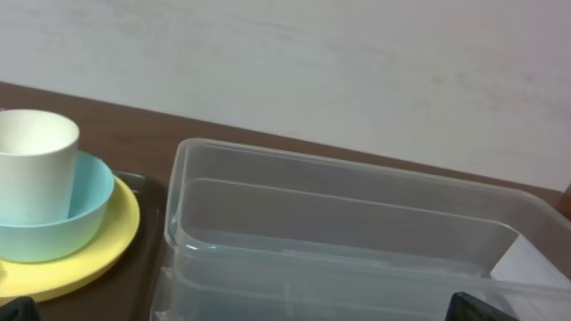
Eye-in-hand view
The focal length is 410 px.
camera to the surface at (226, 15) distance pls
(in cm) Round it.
54
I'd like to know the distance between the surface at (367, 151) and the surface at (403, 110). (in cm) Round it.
8
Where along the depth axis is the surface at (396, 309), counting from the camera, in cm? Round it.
26
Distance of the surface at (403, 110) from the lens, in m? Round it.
0.62
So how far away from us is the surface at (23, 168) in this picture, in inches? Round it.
10
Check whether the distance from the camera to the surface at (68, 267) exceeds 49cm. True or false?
False.
